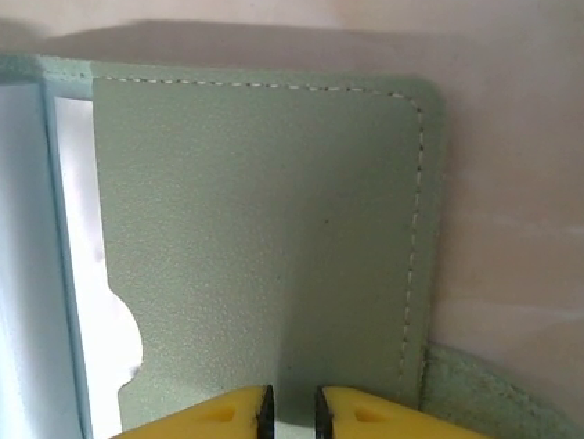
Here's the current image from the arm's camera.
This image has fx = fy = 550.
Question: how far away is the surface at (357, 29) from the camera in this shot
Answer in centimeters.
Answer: I'd estimate 7.8 centimeters.

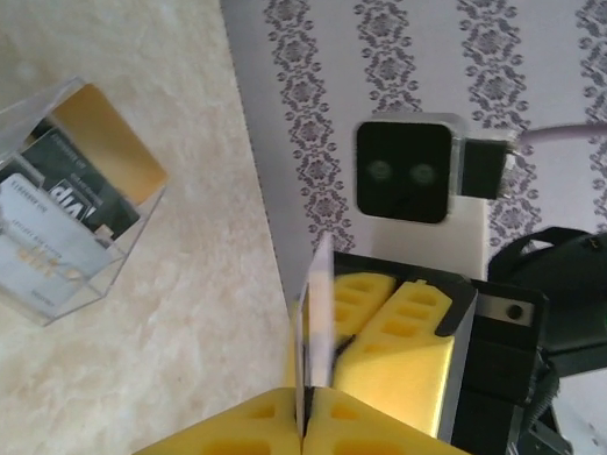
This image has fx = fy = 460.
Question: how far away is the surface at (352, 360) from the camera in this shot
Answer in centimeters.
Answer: I'd estimate 12.4 centimeters.

